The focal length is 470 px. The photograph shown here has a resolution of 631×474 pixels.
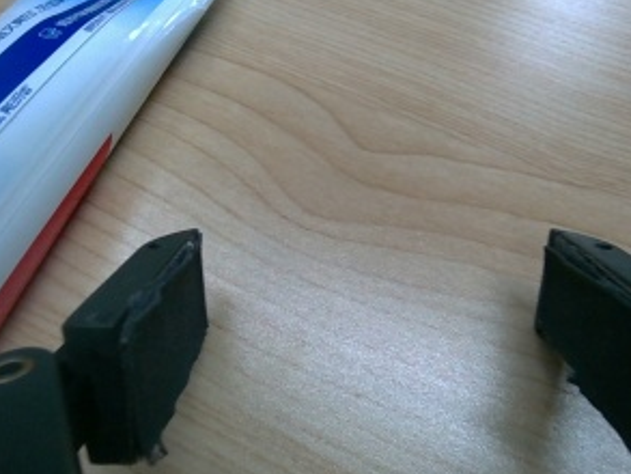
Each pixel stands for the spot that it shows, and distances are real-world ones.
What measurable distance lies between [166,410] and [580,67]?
0.487ft

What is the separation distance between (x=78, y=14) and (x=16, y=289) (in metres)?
0.076

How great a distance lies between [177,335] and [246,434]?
1.24 inches

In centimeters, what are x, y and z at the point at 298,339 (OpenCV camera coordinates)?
(-0.4, 2.3, 10.5)

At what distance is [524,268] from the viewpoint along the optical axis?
11.1 cm

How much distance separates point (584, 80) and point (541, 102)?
0.017 metres

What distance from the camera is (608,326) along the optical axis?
6.9cm

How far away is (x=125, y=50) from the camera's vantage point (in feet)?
0.408

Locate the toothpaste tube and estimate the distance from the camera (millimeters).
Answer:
(13, 136), 101 millimeters

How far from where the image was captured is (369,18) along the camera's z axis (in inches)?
6.11

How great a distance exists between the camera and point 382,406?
0.320 ft

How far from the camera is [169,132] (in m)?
0.134

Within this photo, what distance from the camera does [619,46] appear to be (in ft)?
0.478

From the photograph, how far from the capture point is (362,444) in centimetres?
9.4

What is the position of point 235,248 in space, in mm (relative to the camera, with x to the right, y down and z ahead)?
(-19, 3, 116)

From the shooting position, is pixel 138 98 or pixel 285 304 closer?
pixel 285 304

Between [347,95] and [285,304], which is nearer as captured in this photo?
[285,304]

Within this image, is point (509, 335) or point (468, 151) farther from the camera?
point (468, 151)
